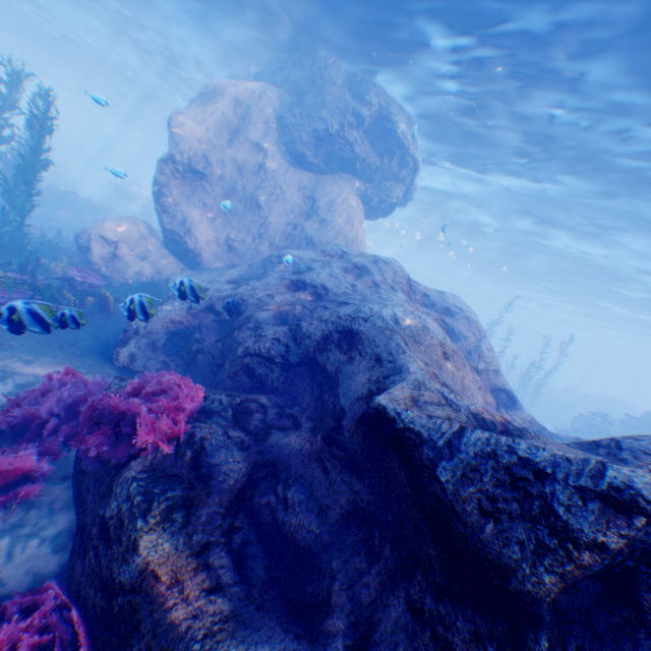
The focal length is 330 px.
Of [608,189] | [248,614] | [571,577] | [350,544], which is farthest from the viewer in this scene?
[608,189]

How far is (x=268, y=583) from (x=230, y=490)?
3.38ft

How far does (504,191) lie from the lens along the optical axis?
746 inches

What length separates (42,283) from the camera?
793cm

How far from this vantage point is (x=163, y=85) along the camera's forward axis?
25.9 m

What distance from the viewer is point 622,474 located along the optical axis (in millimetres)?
2314

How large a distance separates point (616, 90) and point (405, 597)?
14.1 metres

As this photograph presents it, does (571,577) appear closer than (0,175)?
Yes

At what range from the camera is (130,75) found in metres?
26.8

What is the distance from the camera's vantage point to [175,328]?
7758 millimetres

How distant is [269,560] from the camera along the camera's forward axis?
145 inches

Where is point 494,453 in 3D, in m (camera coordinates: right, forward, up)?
(1.41, 2.71, -1.06)

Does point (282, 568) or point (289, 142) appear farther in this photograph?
point (289, 142)

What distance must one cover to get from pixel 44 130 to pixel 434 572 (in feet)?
47.5

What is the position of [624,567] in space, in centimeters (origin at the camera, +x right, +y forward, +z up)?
(204, 222, -165)

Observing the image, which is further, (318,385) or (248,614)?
(318,385)

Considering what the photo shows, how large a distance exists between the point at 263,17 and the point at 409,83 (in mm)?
6469

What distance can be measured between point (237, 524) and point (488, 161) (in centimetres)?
1900

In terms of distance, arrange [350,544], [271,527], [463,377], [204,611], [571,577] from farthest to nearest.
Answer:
[463,377] → [271,527] → [350,544] → [204,611] → [571,577]

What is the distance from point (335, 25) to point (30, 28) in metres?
30.7

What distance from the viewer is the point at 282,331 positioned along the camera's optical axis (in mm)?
6273

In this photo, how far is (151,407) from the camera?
3.86m

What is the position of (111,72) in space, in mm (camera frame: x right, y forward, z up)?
(-18511, 28141, 21853)
